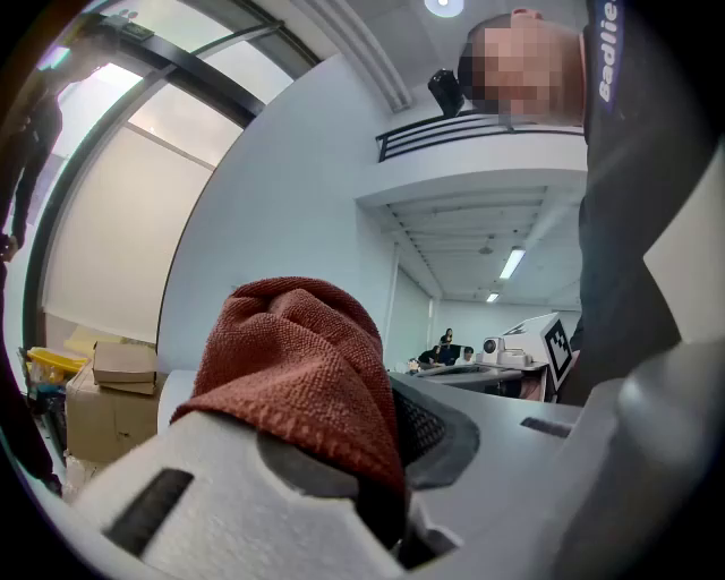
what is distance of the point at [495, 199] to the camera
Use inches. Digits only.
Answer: 54.5
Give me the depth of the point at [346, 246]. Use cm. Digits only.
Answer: 160.6
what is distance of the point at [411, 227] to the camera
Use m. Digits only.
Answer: 2.304
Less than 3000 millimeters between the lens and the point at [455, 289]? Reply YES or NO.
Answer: NO
